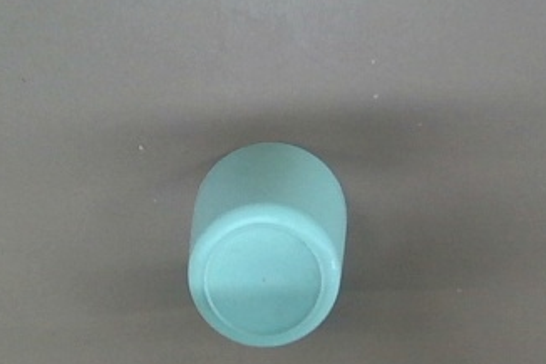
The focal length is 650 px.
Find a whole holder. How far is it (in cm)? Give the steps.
Location: (270, 210)
Endpoints: (191, 238), (342, 250)
Apparent span = sqrt((342 - 191)^2 + (250 - 238)^2) = 151 px
Real span: about 5.6 cm
Distance = focal length * real span / apparent span = 650 * 5.6 / 151 = 24.1 cm
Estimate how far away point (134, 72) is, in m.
0.305
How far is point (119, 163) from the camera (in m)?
0.314
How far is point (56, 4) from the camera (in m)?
0.299
